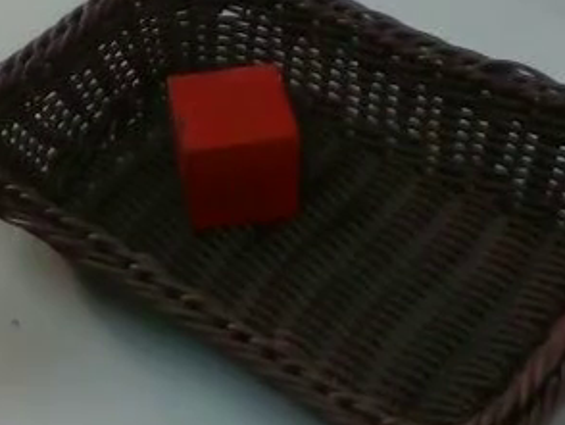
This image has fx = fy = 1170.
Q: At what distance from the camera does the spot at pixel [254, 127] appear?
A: 495 millimetres
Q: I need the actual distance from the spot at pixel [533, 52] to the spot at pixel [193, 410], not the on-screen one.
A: 279 millimetres
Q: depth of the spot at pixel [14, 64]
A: 537 millimetres
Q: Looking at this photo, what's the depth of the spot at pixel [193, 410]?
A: 469 millimetres
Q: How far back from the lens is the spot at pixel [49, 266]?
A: 528 millimetres
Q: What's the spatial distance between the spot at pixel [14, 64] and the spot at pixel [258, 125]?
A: 124 millimetres
